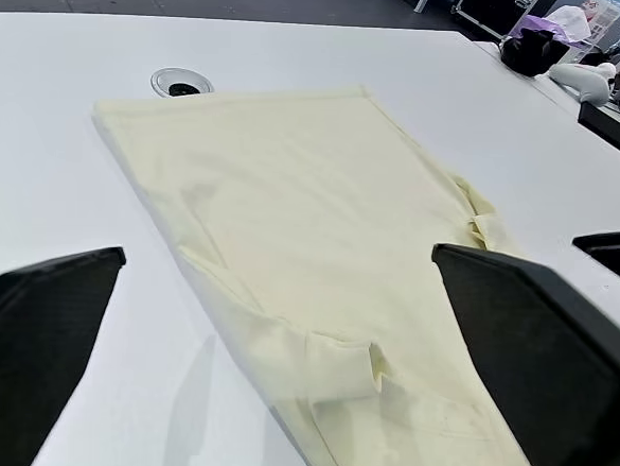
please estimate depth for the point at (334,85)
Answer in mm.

It's roughly 433 millimeters from the lens.

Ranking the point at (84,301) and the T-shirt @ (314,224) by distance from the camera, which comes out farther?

Looks like the T-shirt @ (314,224).

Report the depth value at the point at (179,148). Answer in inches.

I'd say 10.8 inches.

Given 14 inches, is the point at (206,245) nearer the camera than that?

Yes

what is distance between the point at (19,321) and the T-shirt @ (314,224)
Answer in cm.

roughly 21.9 centimeters

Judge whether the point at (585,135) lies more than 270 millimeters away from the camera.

Yes

